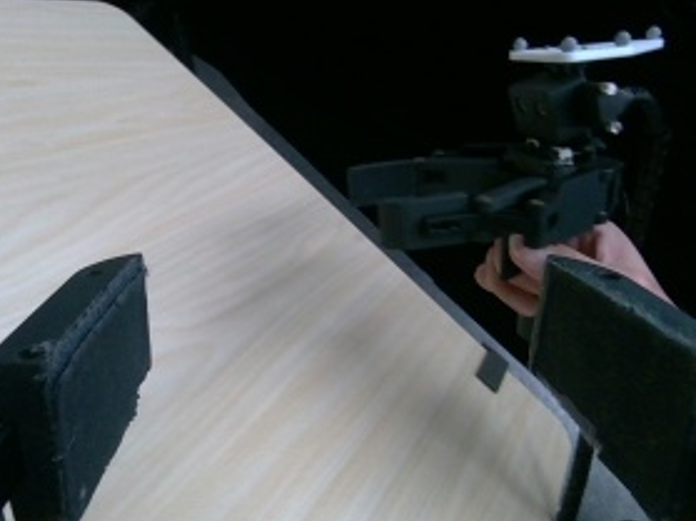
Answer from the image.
Query: Pixel (56, 382) is how far from the camera? No need to be exact. Answer in a sentence.
Result: It's about 6 cm away.
Query: Okay, pixel (48, 260) versus pixel (682, 434): which one's closer to the camera? Tell me briefly.
Result: Should be pixel (682, 434).
Query: How far apart, point to point, are pixel (260, 165) and pixel (352, 417)? No need to be exact. Tell me briefly.
Result: 24 cm or so.
Query: distance from camera to pixel (352, 417)? No need to be exact. Tell me briefly.
Result: Close to 34 cm.
